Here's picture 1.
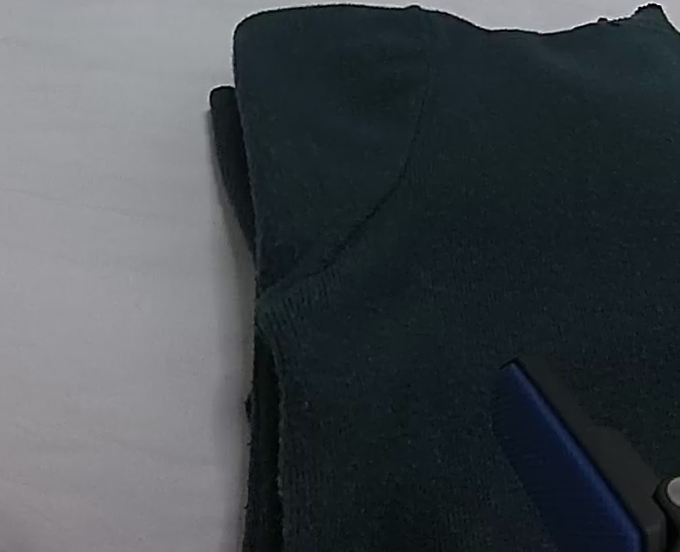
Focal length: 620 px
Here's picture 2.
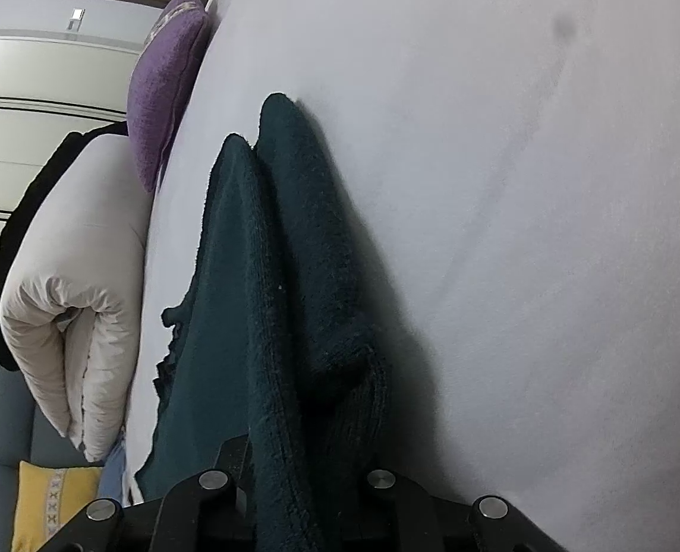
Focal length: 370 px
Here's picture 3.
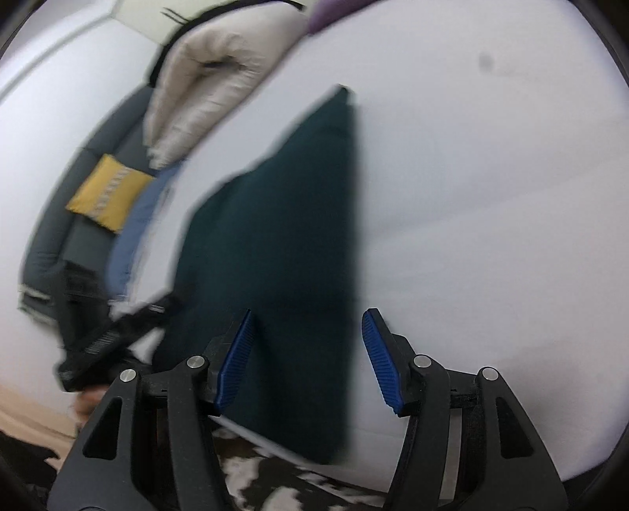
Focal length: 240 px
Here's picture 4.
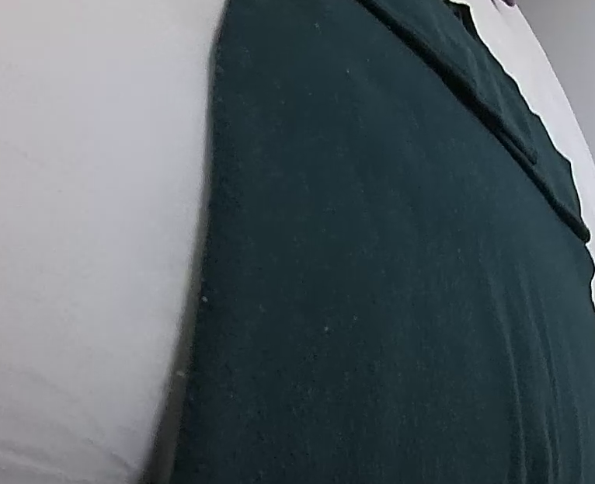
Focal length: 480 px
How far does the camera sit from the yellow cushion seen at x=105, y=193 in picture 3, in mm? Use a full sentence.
Relative to the camera, the yellow cushion seen at x=105, y=193 in picture 3 sits at a depth of 1014 millimetres.

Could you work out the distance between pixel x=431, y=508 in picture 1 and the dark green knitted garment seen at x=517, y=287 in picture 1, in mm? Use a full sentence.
A string stretched from pixel x=431, y=508 in picture 1 to the dark green knitted garment seen at x=517, y=287 in picture 1 would measure 81 millimetres.

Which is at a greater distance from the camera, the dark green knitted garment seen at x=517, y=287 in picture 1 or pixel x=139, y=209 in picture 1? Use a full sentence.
When the dark green knitted garment seen at x=517, y=287 in picture 1 and pixel x=139, y=209 in picture 1 are compared by camera distance, the farther is pixel x=139, y=209 in picture 1.

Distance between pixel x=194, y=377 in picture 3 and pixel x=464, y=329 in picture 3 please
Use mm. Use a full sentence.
Between pixel x=194, y=377 in picture 3 and pixel x=464, y=329 in picture 3, the distance is 110 millimetres.

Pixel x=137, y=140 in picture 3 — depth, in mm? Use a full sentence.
From where the picture was taken, pixel x=137, y=140 in picture 3 is about 1268 millimetres away.

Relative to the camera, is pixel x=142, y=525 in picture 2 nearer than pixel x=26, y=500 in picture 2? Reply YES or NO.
YES.

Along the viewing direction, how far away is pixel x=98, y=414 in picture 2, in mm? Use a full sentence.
The estimated depth of pixel x=98, y=414 in picture 2 from the camera is 694 millimetres.

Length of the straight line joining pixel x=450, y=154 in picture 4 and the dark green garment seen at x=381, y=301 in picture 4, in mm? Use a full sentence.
In the real scene, pixel x=450, y=154 in picture 4 and the dark green garment seen at x=381, y=301 in picture 4 are separated by 140 millimetres, point to point.

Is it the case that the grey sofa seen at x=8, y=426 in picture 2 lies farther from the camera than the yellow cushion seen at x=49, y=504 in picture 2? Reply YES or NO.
YES.

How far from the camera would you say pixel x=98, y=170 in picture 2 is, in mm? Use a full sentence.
From where the picture was taken, pixel x=98, y=170 in picture 2 is about 734 millimetres away.

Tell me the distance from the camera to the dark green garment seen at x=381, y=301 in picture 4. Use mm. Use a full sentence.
The dark green garment seen at x=381, y=301 in picture 4 has a depth from the camera of 168 millimetres.

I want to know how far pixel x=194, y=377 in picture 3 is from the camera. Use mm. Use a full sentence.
Pixel x=194, y=377 in picture 3 appears at a camera distance of 65 millimetres.

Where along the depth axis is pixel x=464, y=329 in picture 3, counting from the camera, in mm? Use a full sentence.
The picture puts pixel x=464, y=329 in picture 3 at a depth of 90 millimetres.

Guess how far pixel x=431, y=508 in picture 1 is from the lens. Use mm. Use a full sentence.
As far as I can tell, pixel x=431, y=508 in picture 1 is 157 millimetres from the camera.

